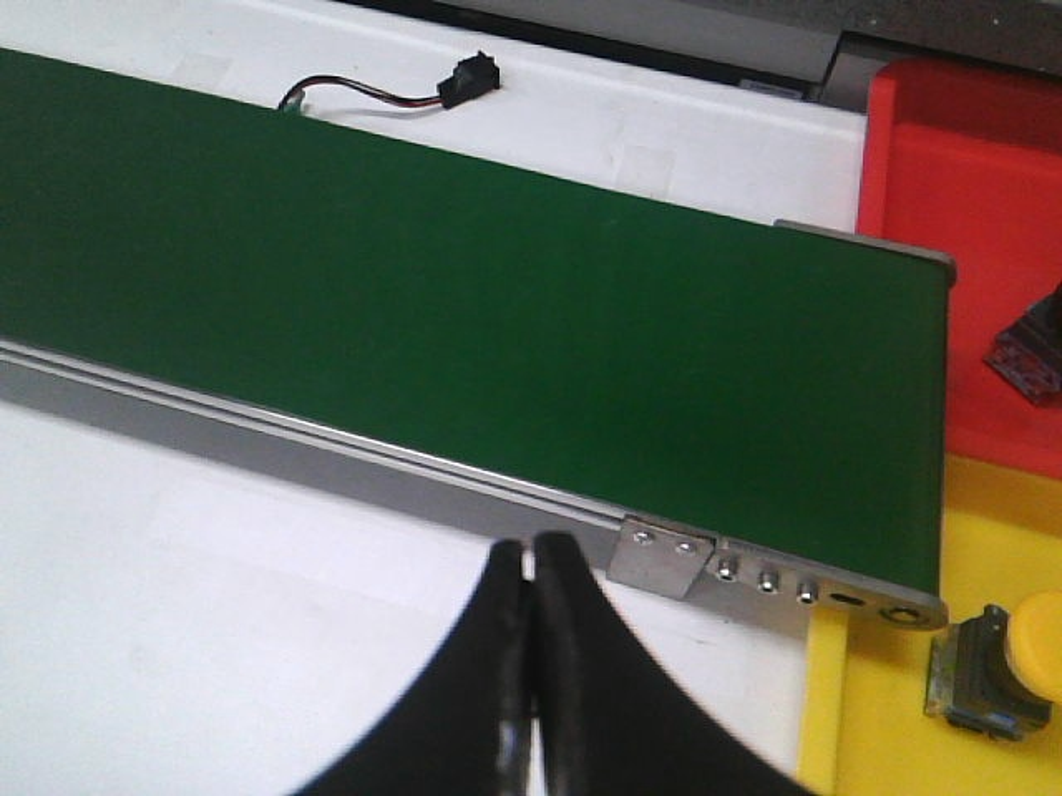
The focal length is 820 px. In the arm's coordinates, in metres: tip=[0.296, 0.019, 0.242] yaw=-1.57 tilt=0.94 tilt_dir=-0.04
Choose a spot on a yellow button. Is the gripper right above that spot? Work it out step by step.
Yellow button: at (1034, 634)
Where the gripper would land: below the picture
Gap right in the picture ≈ 0.165 m
Gap up in the picture ≈ 0.037 m
Picture right, in the arm's axes = (cos(yaw), sin(yaw)) = (cos(-1.57), sin(-1.57)) = (0.001, -1.000)
Picture up, in the arm's axes = (-sin(yaw), cos(yaw)) = (1.000, 0.001)
Move = gap right × picture right + gap up × picture up = 0.165 × (0.001, -1.000) + 0.037 × (1.000, 0.001) = (0.037, -0.165) m
New position = tip + move = (0.296, 0.019) + (0.037, -0.165) = (0.333, -0.146) m
Distance to move = √(0.037² + (-0.165)²) = 0.169 m
Lined up (within 0.02 m)? 0.169 ≥ 0.02, so no
